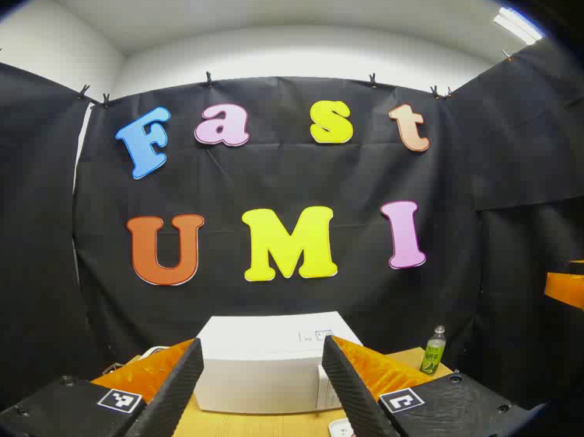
Guess how far point x=106, y=187 is from the lens. Measure in inches. A rough figure will do. Answer in a sentence.

The camera sees point x=106, y=187 at a depth of 31in.

depth of point x=276, y=271
Measure in inches. A rough figure will do. Answer in a sentence.

The z-distance from the camera to point x=276, y=271 is 34in.

How far into the scene is point x=244, y=168, counting from the camera? Measure in inches. A rough figure will do. Answer in a sentence.

The distance from the camera to point x=244, y=168 is 36in.

